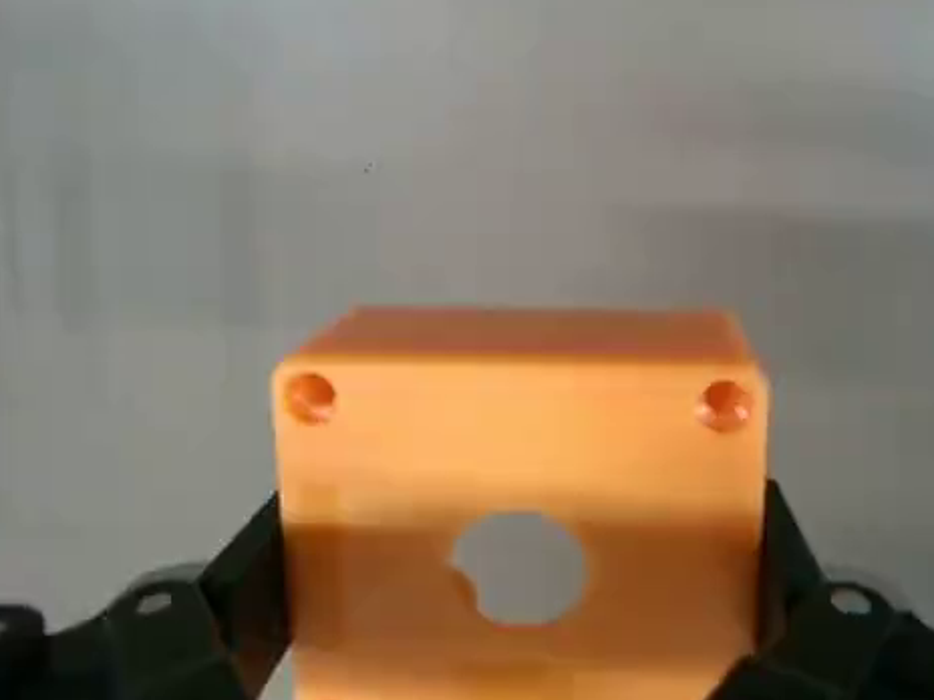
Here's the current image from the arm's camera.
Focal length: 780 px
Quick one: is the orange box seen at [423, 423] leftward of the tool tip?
yes
